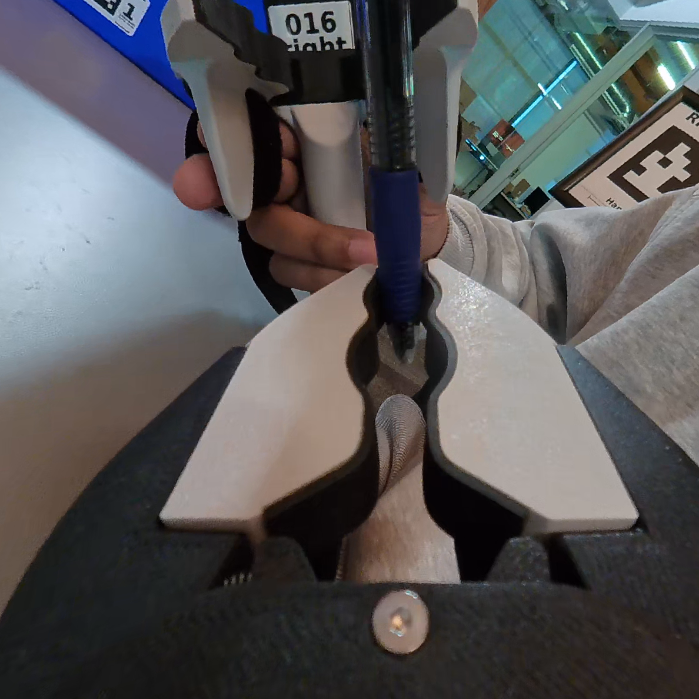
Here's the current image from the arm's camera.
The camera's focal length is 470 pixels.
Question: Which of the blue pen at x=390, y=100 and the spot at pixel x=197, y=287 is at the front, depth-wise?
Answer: the blue pen at x=390, y=100

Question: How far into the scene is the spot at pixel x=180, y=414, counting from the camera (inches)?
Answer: 3.4 in

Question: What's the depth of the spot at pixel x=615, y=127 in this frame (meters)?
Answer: 3.950 m

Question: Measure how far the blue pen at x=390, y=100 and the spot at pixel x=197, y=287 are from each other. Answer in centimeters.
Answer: 17.6 cm

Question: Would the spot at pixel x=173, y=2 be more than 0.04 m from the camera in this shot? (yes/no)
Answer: yes

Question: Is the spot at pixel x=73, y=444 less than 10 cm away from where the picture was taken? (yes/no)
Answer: no

